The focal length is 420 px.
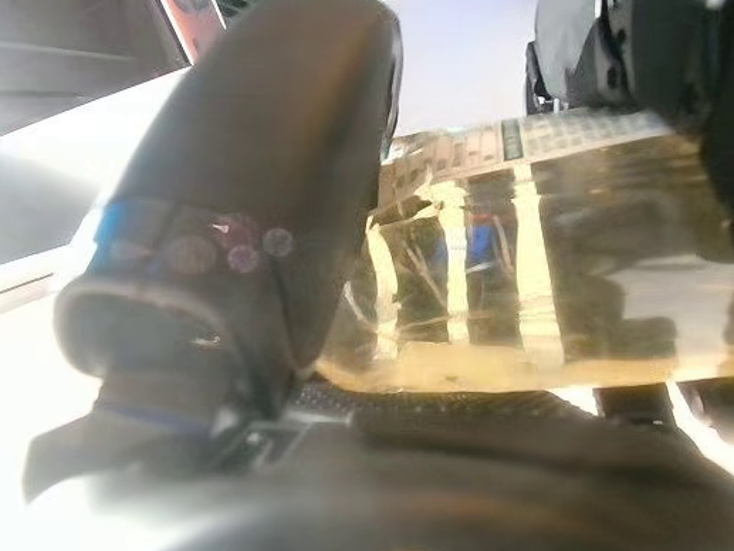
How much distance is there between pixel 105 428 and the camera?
5.5 cm

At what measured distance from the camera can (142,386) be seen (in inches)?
2.20

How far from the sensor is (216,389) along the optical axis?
0.184ft

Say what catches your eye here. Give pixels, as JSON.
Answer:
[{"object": "bottle", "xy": [543, 288]}]

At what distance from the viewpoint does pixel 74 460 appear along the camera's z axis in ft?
0.177

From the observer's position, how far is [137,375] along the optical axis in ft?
0.185

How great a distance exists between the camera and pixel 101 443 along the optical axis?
0.178 ft

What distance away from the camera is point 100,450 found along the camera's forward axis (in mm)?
54

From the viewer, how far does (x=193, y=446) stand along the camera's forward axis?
0.054m

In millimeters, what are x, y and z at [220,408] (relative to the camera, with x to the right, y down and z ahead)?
(-19, 17, 56)
